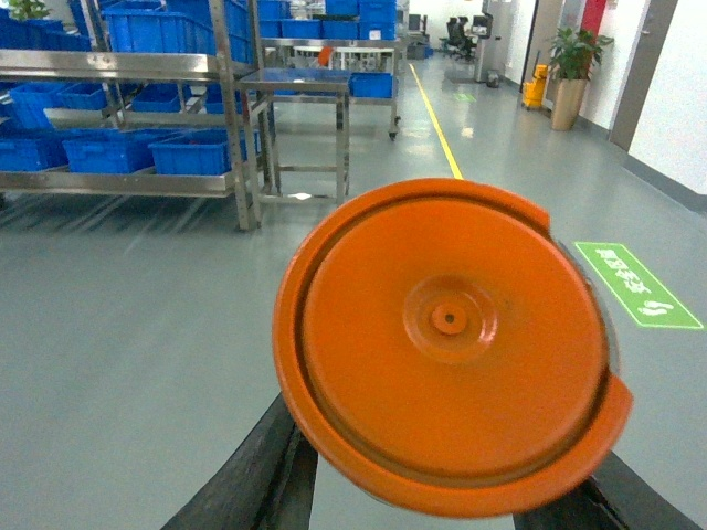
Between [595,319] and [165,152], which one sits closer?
[595,319]

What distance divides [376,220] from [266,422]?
0.038 meters

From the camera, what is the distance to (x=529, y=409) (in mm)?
66

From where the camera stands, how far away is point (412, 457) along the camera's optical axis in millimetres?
64

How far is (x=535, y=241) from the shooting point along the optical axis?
0.066 metres

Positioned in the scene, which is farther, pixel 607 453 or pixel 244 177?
pixel 244 177

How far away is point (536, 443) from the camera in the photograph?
0.211 ft

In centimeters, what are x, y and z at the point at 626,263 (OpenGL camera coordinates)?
(134.0, 6.0, -223.9)

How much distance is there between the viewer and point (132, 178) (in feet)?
7.124

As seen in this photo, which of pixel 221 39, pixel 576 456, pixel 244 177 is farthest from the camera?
pixel 244 177

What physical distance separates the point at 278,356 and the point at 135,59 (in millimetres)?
2256

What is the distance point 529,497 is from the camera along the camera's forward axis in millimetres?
63

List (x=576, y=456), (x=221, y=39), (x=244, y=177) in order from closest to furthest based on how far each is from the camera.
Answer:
(x=576, y=456)
(x=221, y=39)
(x=244, y=177)

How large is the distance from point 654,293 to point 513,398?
7.652ft

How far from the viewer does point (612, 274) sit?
2.137 m

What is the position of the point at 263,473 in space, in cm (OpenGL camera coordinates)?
(-1.4, -2.9, -6.4)

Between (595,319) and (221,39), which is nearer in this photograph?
(595,319)

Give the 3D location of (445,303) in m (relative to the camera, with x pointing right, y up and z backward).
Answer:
(0.013, -0.004, -0.067)

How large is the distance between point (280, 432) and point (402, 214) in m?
0.038

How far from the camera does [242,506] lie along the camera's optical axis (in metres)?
0.060

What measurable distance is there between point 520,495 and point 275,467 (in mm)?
36

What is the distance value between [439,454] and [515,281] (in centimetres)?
2.8

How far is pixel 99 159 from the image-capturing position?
2.188 metres
